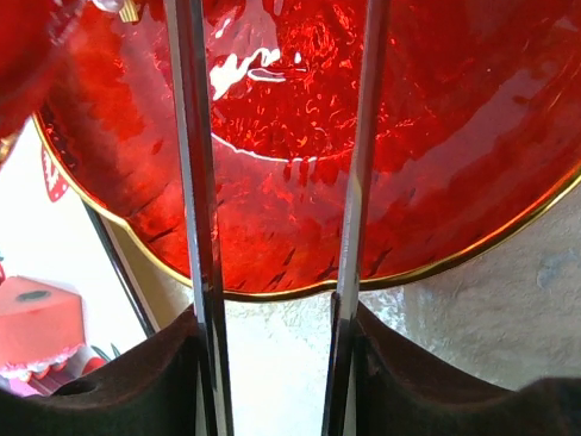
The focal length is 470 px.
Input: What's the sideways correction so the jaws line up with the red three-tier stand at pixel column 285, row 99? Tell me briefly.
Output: About 0.003 m to the right, I think.
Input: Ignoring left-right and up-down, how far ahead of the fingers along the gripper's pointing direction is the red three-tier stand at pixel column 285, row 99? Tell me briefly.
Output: Around 0.058 m to go.
